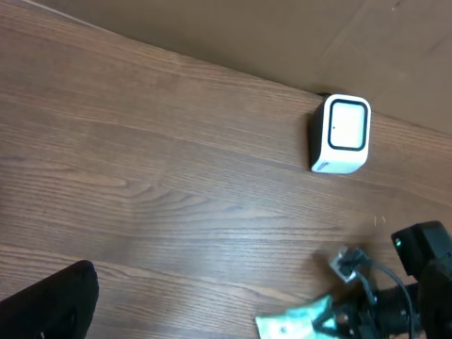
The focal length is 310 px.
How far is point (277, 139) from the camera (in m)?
0.566
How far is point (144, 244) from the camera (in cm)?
45.6
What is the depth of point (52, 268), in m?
0.416
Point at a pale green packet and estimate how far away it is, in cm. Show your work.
Pixel: (288, 325)
Edges: (255, 319), (317, 317)
Size in pixels = sqrt((317 - 255)**2 + (319 - 317)**2) = 62 px
Physical size ~ 10.0 cm
Depth = focal length * physical size / size in pixels = 310 * 10.0 / 62 = 50.0 cm
